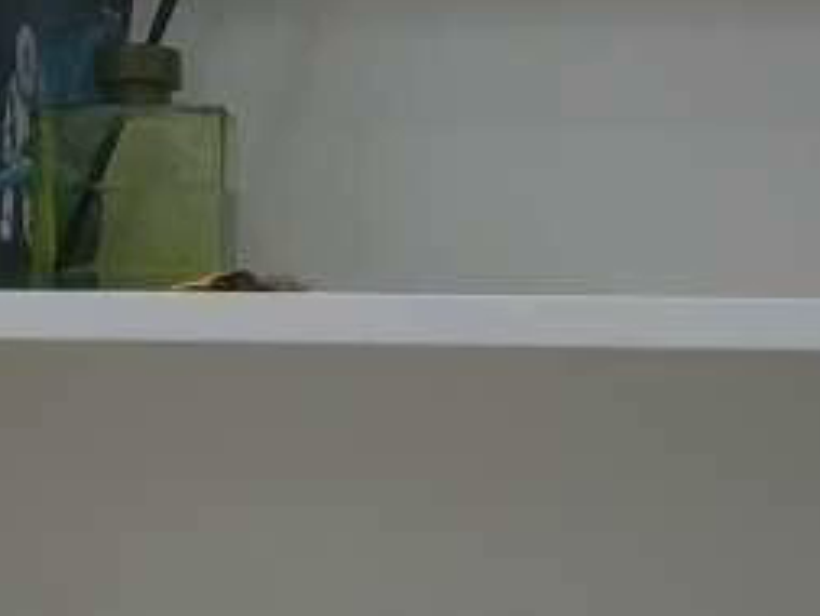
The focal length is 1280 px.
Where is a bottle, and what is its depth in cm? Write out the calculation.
Position in the image: (131, 170)
Endpoints: (37, 165), (228, 165)
Apparent size = 228 - 37 = 191 px
Physical size ≈ 8.8 cm
Distance from the camera = focal length × physical size / apparent size = 1280 × 8.8 / 191 = 59.0 cm
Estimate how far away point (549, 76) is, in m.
0.678
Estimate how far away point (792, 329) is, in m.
0.446
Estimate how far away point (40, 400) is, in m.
0.718
